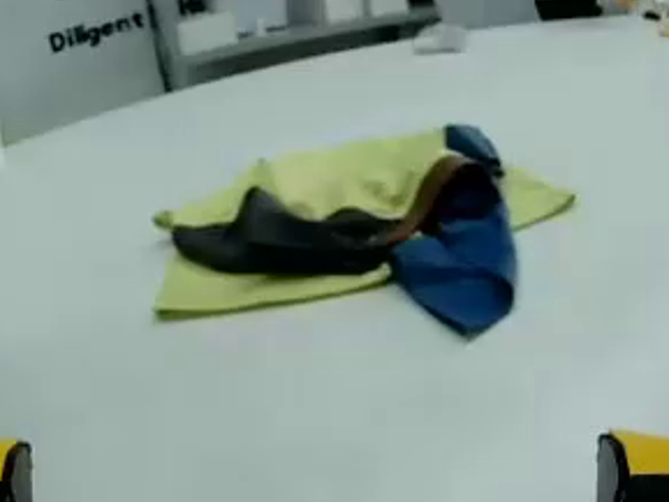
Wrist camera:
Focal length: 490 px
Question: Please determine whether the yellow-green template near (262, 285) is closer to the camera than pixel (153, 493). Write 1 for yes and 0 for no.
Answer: 0

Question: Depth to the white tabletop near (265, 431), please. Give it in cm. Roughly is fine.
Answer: 24 centimetres

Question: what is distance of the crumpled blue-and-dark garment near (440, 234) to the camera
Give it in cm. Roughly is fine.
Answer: 35 centimetres

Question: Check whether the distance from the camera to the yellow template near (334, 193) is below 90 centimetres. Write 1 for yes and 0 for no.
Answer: 1

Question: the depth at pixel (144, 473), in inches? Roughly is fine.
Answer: 8 inches

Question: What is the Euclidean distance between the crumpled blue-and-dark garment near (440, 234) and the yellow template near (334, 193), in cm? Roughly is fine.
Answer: 9 centimetres

